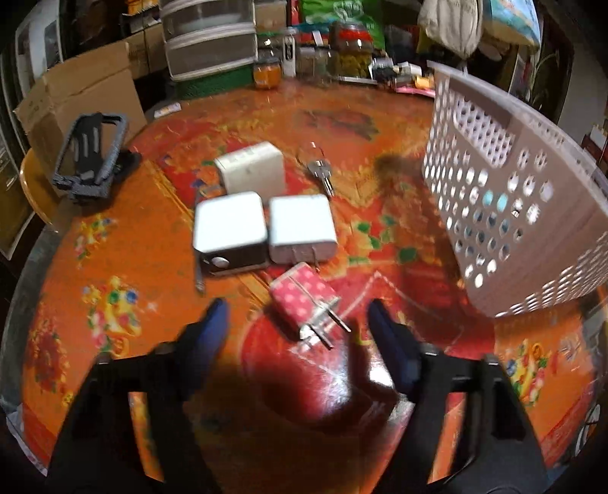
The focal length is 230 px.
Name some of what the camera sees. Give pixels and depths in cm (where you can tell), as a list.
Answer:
- red polka-dot charger plug [300, 298]: 11.4 cm
- black phone holder [91, 155]
- pen [197, 273]: 15.4 cm
- white charger [302, 225]: 15.1 cm
- white adapter [250, 171]: 16.5 cm

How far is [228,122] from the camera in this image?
334mm

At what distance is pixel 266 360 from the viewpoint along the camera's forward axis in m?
0.123

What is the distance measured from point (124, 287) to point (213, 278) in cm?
8.4

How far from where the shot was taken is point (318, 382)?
0.114 meters

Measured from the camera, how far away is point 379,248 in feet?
0.565

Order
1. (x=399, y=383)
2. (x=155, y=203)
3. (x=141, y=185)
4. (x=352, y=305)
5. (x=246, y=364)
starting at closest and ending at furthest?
(x=399, y=383), (x=246, y=364), (x=352, y=305), (x=155, y=203), (x=141, y=185)

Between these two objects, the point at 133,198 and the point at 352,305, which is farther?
the point at 133,198

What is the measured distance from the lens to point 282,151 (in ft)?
0.866

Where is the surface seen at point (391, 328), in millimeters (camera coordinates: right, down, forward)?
(39, 37, 84)

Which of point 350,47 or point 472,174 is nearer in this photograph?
point 472,174

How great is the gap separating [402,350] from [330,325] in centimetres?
6.8

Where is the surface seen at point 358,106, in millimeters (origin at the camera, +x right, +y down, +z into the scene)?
(116, -247, 375)

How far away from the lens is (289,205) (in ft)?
0.532

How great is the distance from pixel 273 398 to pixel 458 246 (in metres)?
0.159

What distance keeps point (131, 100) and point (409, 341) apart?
52.2 cm

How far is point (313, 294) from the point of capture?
4.52 inches

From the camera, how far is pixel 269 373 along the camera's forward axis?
11.8 centimetres
